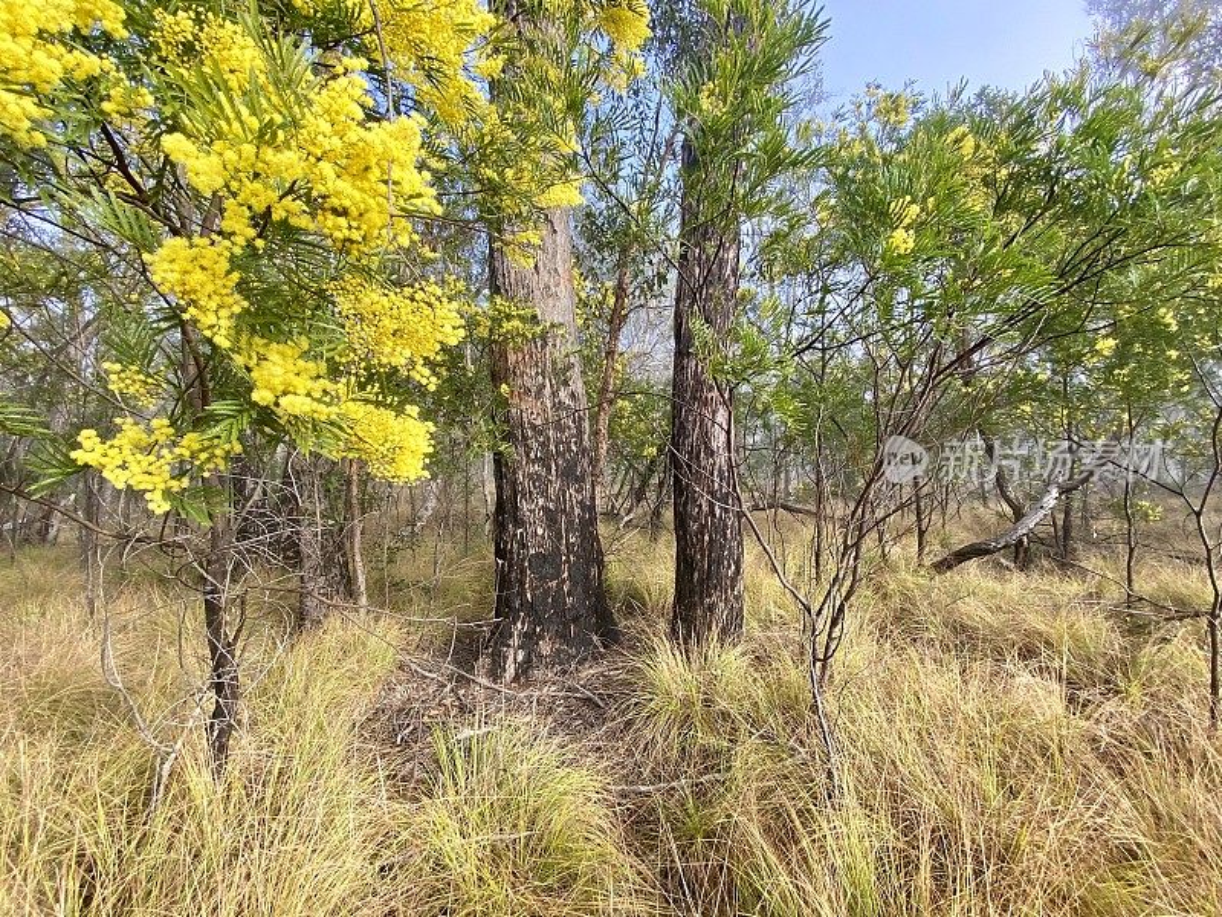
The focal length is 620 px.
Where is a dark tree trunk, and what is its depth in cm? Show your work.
Location: (703, 425)
Edge pixels: (689, 141), (703, 641)
Size in pixels = √((703 - 689)² + (641 - 141)²) = 500 px
Real size ≈ 308.8 cm
Depth = focal length · real size / size in pixels = 620 · 308.8 / 500 = 382.9 cm
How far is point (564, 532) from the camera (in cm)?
408.3
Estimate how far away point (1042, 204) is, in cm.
256.8
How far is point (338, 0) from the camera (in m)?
1.98
